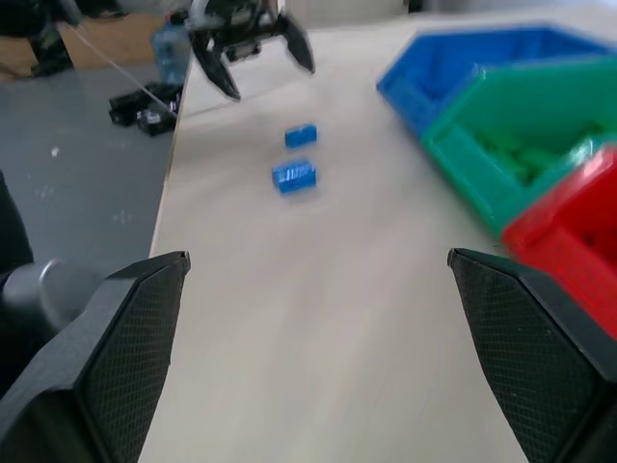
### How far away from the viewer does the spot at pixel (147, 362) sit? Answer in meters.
0.073 m or so.

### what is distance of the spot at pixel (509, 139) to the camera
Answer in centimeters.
28.4 cm from the camera.

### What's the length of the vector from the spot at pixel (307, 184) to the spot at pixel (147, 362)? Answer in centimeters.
The distance is about 24.4 cm.

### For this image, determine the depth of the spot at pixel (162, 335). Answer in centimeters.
8.1 cm from the camera.

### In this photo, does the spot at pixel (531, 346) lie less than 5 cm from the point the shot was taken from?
no

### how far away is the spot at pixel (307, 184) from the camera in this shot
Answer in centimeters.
The camera is 30.7 cm from the spot at pixel (307, 184).

